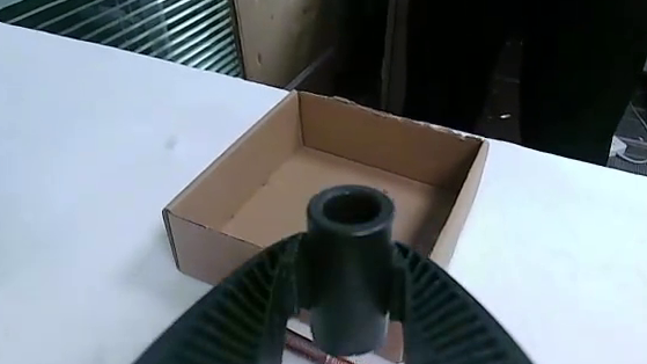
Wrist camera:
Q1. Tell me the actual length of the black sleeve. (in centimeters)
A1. approx. 4.5 cm

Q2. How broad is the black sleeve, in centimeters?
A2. approx. 2.5 cm

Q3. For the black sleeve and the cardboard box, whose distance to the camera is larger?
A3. the cardboard box

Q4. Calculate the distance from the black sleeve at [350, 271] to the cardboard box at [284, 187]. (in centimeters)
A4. approx. 27.1 cm

